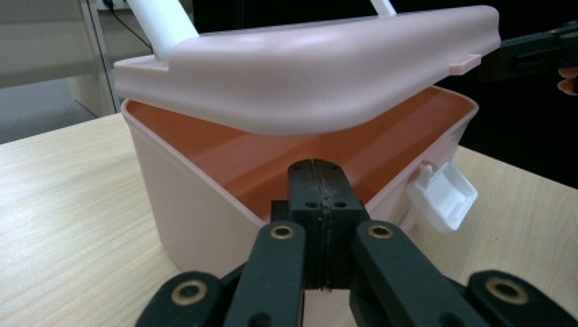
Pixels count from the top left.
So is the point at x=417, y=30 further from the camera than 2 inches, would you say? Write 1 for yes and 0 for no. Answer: 1
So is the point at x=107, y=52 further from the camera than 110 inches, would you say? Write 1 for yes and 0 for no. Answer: 0
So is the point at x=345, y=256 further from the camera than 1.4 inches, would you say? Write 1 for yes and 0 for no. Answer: 1
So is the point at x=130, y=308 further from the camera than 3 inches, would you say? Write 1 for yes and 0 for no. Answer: 1
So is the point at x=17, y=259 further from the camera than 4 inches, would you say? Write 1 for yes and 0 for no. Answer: 1
